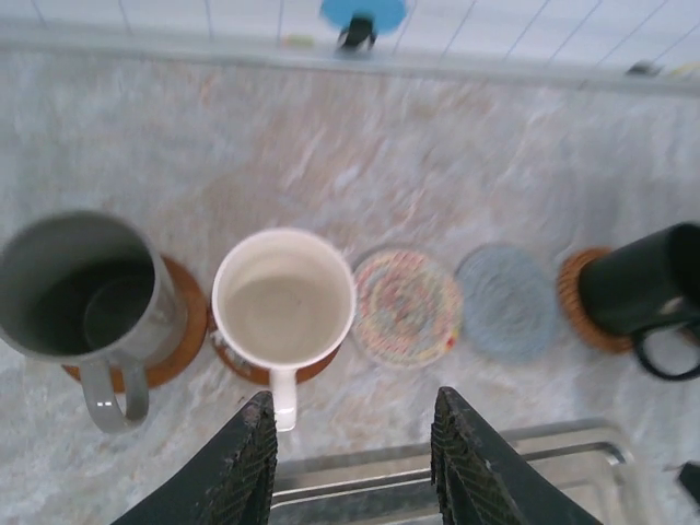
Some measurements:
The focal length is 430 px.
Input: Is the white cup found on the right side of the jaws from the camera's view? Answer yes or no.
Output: no
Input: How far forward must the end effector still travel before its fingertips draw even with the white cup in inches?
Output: 8.8 in
